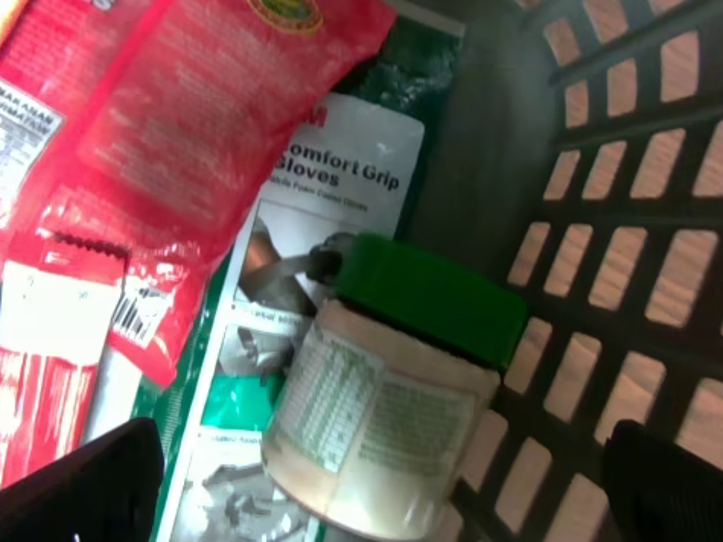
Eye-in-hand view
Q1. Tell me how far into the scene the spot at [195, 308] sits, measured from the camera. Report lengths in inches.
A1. 6.7 in

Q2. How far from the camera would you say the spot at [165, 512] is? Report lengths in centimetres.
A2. 18.5 cm

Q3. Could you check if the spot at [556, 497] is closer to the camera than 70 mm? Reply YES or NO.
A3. NO

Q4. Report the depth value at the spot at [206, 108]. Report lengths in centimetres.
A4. 15.8 cm

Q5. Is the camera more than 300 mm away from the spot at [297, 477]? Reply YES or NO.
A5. NO

